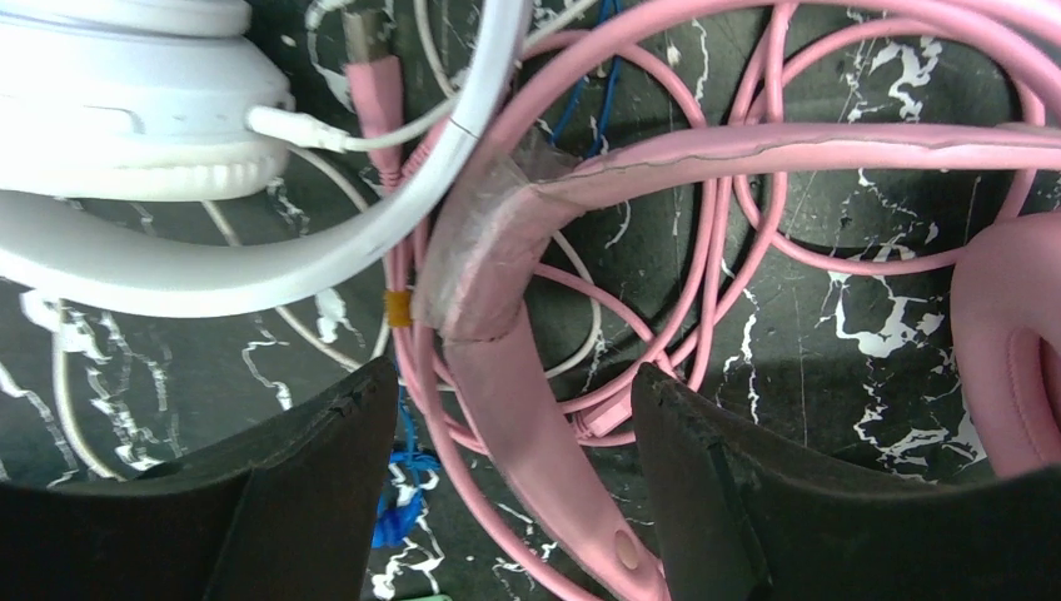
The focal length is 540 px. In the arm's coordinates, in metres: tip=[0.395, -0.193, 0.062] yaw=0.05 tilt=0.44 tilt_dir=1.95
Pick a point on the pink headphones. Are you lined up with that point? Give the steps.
Pink headphones: at (499, 326)
Going straight down, the gripper lands at: (512, 370)
Gap right in the image ≈ -0.003 m
Gap up in the image ≈ 0.013 m
Image right, in the arm's axes = (cos(yaw), sin(yaw)) = (cos(0.05), sin(0.05)) = (0.999, 0.050)
Image up, in the arm's axes = (-sin(yaw), cos(yaw)) = (-0.050, 0.999)
Move = gap right · image right + gap up · image up = -0.003 · (0.999, 0.050) + 0.013 · (-0.050, 0.999) = (-0.004, 0.013) m
Goal = tip + move = (0.395, -0.193) + (-0.004, 0.013) = (0.391, -0.180) m
Distance to move = √((-0.004)² + 0.013²) = 0.014 m
Lined up (within 0.02 m)? 0.014 < 0.02, so yes
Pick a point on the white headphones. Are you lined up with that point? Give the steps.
White headphones: at (124, 119)
Going straight down, the gripper lands at: (512, 370)
Gap right in the image ≈ -0.074 m
Gap up in the image ≈ 0.068 m
Image right, in the arm's axes = (cos(yaw), sin(yaw)) = (cos(0.05), sin(0.05)) = (0.999, 0.050)
Image up, in the arm's axes = (-sin(yaw), cos(yaw)) = (-0.050, 0.999)
Move = gap right · image right + gap up · image up = -0.074 · (0.999, 0.050) + 0.068 · (-0.050, 0.999) = (-0.077, 0.064) m
Goal = tip + move = (0.395, -0.193) + (-0.077, 0.064) = (0.318, -0.129) m
Distance to move = √((-0.077)² + 0.064²) = 0.100 m
Lined up (within 0.02 m)? 0.100 ≥ 0.02, so no
